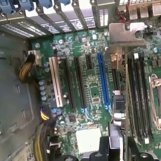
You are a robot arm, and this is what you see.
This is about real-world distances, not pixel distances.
(1) The spot at pixel 25,125 from the spot at pixel 76,72, distance?
Solution: 12 cm
(2) The spot at pixel 102,157 closer than the spot at pixel 137,2?
Solution: Yes
(3) Of the two, the spot at pixel 30,58 and the spot at pixel 76,72, which one is farther back?
Solution: The spot at pixel 76,72
(4) What's the depth of the spot at pixel 25,125 in this frame?
Solution: 27 cm
(5) How far off is the spot at pixel 31,130 from whoever took this picture?
Solution: 29 cm
(6) Between the spot at pixel 137,2 and the spot at pixel 31,130, how far is it?
Solution: 26 cm
(7) Compute the depth of the spot at pixel 157,154 in camera coordinates.
Solution: 31 cm
